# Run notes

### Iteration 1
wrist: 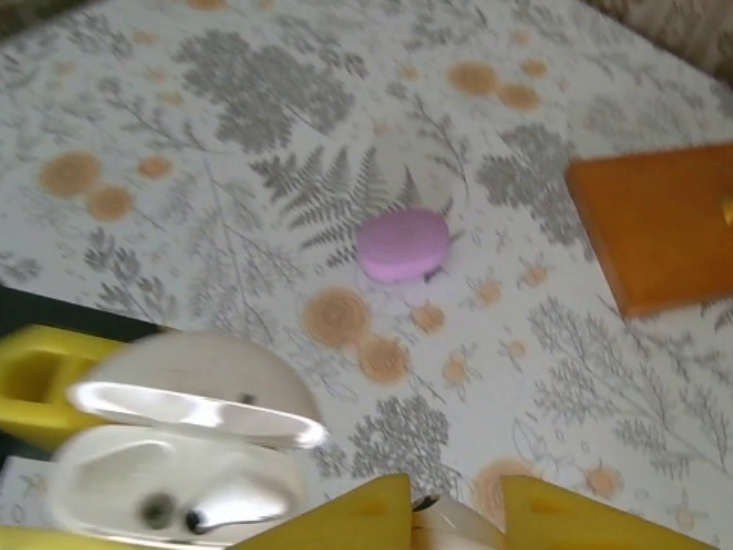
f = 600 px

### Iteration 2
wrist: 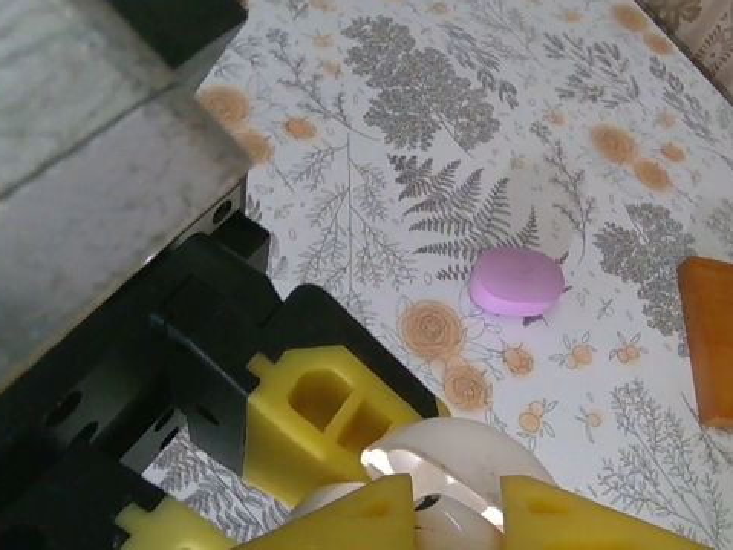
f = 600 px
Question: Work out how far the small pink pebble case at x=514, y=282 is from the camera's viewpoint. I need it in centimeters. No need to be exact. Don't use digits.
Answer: thirty-seven centimetres

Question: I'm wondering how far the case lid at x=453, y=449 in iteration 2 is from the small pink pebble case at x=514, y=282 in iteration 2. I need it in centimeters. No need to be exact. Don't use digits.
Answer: twenty-eight centimetres

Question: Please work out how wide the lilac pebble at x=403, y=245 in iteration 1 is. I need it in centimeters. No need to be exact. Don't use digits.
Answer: six centimetres

